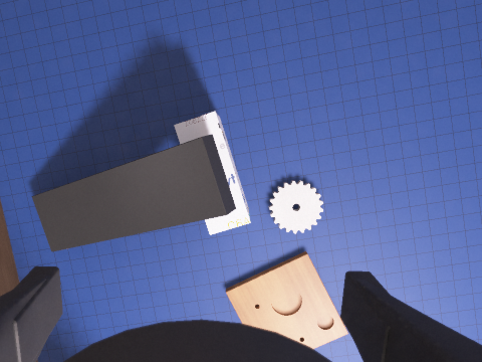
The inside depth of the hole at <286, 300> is 0.3 centimeters.
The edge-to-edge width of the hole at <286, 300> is 2.8 centimeters.
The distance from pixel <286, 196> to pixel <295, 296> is 9.4 centimeters.
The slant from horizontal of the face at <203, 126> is 0°.
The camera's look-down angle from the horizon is 84°.
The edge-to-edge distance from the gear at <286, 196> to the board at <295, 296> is 2.0 centimeters.
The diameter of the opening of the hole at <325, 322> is 1.5 centimeters.
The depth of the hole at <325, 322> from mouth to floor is 0.3 centimeters.
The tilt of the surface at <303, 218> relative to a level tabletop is 0°.
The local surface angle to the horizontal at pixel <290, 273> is 0°.
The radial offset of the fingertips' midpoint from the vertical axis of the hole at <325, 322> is 14.6 centimeters.
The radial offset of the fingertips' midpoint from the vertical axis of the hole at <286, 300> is 11.0 centimeters.
